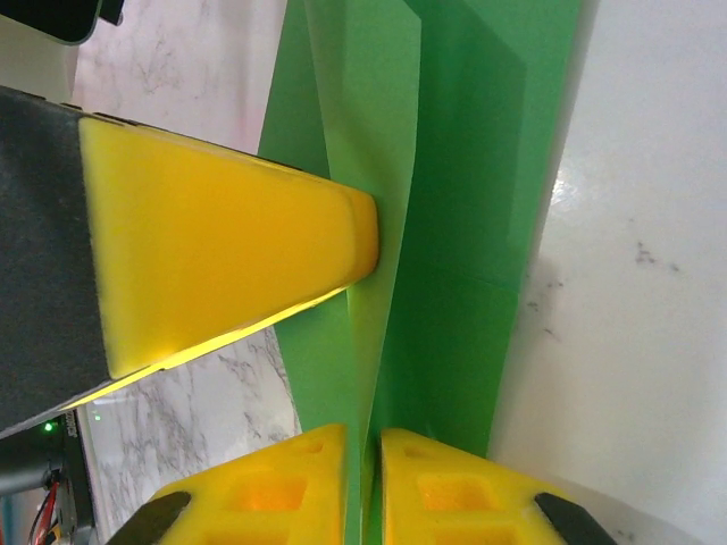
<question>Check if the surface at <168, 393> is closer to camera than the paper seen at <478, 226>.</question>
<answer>no</answer>
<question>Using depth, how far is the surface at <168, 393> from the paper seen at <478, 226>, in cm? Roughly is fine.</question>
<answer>18 cm</answer>
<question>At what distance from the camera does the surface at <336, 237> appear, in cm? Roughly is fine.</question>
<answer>7 cm</answer>
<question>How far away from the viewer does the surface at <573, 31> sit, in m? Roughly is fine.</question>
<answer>0.07 m</answer>
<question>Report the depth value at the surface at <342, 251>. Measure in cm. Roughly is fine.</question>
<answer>7 cm</answer>
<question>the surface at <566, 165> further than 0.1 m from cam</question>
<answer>no</answer>
